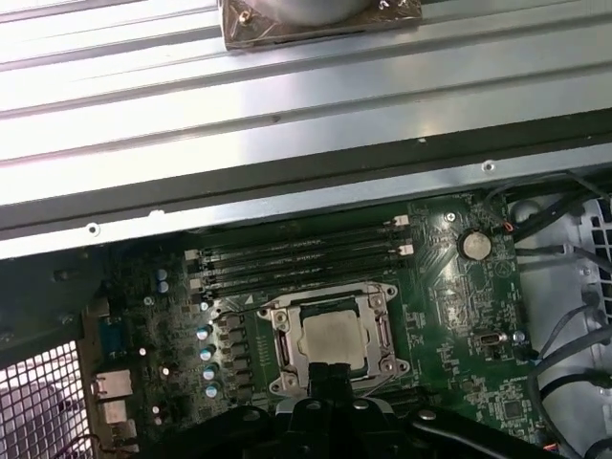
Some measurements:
Question: Taking depth into account, what's the distance between the spot at pixel (48,235) and the cpu cover seen at (284,339)? Answer in a sentence.
Answer: From the spot at pixel (48,235) to the cpu cover seen at (284,339) it is 0.177 meters.

Question: i need the depth for the cpu cover seen at (284,339)
Answer in a sentence.
Answer: Along the camera's viewing axis, the cpu cover seen at (284,339) is 0.272 meters out.

Question: Does the spot at pixel (347,169) sit beyond the 0.095 meters mark from the camera? Reply YES or NO.
Answer: YES

Question: The spot at pixel (316,272) closer than 0.43 meters to the lens? Reply YES or NO.
Answer: YES

Question: I want to know how far the spot at pixel (321,429) is from the camera. Answer in a sentence.
Answer: The spot at pixel (321,429) is at a depth of 0.100 meters.

Question: Is the distance from the camera to the spot at pixel (192,401) greater than the distance to the spot at pixel (48,235)? Reply YES or NO.
Answer: YES

